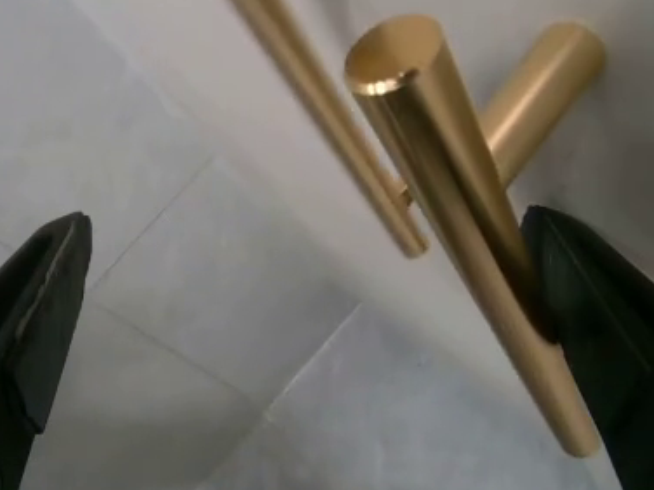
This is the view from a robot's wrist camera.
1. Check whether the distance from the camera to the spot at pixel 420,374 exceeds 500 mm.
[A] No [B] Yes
B
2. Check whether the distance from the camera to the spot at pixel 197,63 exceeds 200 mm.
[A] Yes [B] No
A
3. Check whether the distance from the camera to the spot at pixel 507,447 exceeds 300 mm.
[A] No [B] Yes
B
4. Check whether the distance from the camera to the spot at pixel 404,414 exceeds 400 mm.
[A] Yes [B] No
A
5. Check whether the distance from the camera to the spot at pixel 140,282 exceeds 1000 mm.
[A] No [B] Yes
A
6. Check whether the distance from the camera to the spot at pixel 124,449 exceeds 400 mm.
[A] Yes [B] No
A
